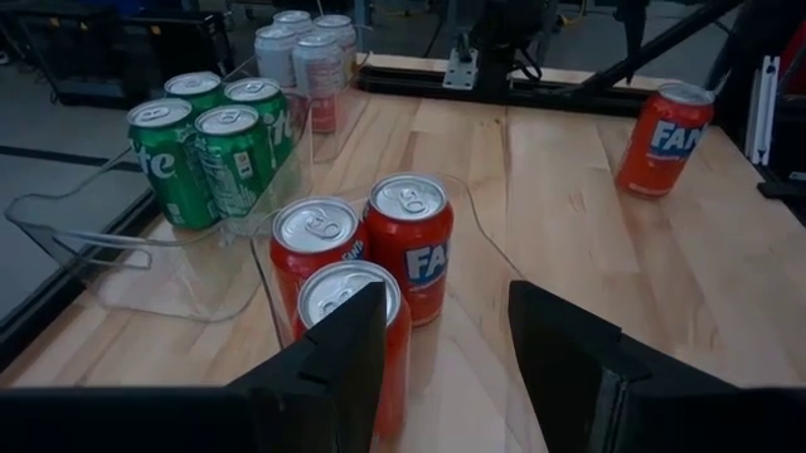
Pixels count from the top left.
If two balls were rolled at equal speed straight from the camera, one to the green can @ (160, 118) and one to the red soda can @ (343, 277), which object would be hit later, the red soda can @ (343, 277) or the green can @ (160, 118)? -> the green can
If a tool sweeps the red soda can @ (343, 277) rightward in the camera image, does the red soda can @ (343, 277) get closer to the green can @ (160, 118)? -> no
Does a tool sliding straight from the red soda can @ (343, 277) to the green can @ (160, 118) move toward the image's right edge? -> no
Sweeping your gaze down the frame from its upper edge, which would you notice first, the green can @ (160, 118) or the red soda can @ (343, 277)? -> the green can
